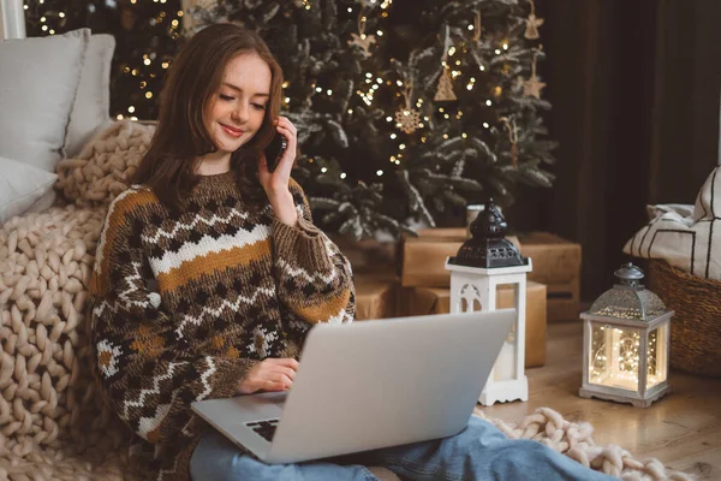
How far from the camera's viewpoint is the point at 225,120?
1.49 meters

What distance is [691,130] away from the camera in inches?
116

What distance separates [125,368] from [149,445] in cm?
15

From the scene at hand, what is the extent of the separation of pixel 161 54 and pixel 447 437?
208cm

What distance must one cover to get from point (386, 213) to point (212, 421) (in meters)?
1.61

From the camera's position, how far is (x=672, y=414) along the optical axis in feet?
7.16

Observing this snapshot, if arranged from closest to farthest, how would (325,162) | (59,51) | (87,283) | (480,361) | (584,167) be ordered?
(480,361)
(87,283)
(59,51)
(325,162)
(584,167)

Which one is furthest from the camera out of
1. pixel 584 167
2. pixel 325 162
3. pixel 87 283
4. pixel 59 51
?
pixel 584 167

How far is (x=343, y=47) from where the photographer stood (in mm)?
2713

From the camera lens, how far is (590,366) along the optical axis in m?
2.30

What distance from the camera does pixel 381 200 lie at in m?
2.63

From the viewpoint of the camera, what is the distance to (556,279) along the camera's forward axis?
3031mm

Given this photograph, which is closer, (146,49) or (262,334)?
(262,334)

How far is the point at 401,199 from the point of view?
8.91 feet

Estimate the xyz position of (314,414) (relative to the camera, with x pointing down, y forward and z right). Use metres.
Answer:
(0.21, 1.08, -0.06)

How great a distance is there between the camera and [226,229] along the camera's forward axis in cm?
149

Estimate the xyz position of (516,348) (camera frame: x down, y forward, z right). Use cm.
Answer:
(28, 225, 40)

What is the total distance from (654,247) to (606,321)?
1.16ft

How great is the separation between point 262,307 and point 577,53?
2337 millimetres

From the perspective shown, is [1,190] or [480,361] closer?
[480,361]

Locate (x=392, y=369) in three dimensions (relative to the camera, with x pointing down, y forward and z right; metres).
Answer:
(0.16, 1.10, 0.04)

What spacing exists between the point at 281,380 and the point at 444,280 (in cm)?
135

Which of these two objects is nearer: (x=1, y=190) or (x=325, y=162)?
(x=1, y=190)
